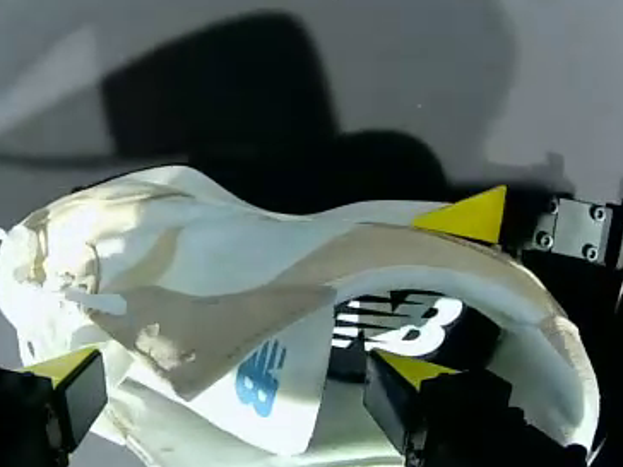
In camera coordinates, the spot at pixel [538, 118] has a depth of 0.158 m.
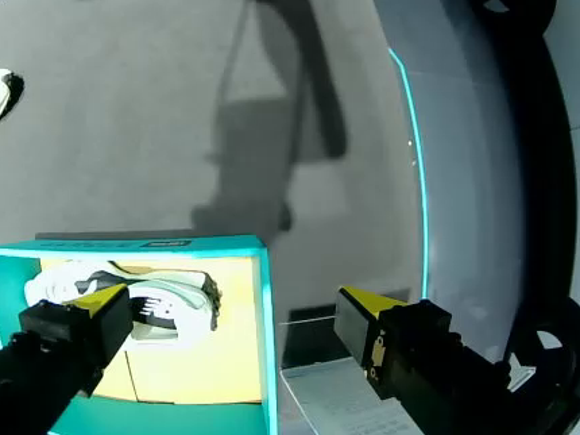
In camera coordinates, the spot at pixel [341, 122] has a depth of 0.425 m.
